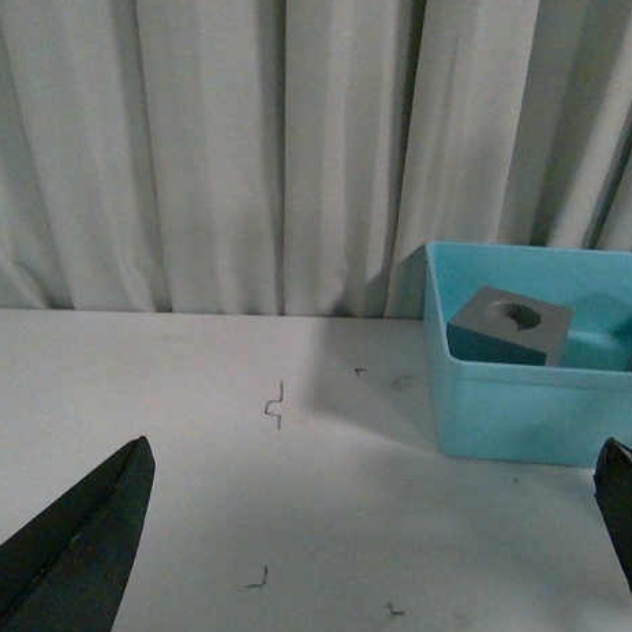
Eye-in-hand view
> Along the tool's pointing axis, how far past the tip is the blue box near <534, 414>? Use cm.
25.6 cm.
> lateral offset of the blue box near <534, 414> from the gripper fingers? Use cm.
16.3 cm to the right.
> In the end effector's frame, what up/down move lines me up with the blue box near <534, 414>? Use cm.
19.9 cm down.
